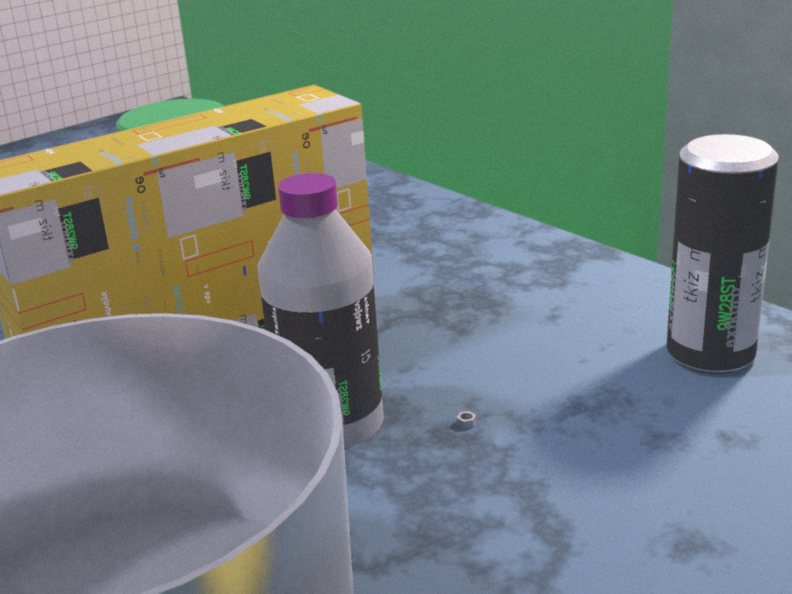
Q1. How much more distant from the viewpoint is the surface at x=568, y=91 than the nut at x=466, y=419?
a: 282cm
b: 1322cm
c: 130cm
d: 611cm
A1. a

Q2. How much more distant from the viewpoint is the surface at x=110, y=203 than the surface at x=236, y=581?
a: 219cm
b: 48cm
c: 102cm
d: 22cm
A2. d

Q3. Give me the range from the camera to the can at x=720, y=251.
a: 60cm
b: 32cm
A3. a

